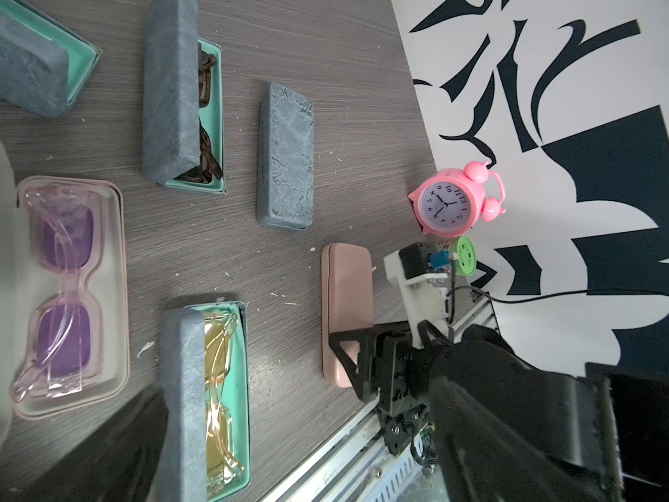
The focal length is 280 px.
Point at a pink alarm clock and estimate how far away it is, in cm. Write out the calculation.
Pixel: (450, 203)
Edge pixels: (445, 169), (471, 226)
Span in pixels = √((471 − 445)² + (226 − 169)²) = 63 px
Actual span ≈ 9.8 cm
Distance = focal length × actual span / span in pixels = 280 × 9.8 / 63 = 43.6 cm
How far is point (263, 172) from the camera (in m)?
0.324
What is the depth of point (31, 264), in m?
0.216
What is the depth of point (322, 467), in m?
0.332
